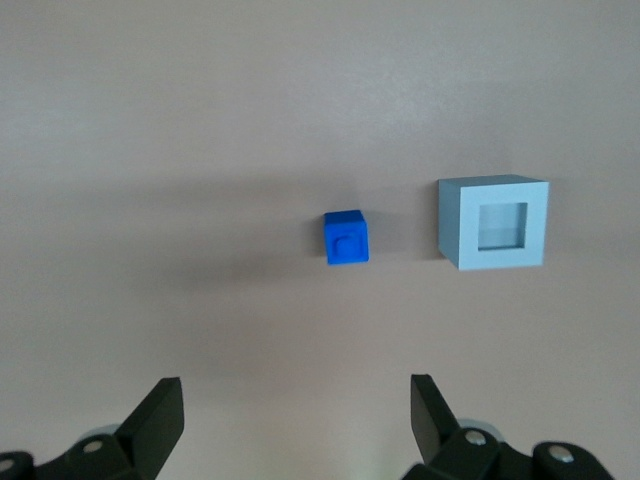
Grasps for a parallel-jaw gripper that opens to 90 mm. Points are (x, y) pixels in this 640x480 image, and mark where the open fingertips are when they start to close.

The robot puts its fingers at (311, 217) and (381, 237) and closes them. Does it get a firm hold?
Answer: Yes

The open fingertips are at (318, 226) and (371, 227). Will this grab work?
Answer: Yes

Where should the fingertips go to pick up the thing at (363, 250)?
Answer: [[316, 240], [374, 234]]

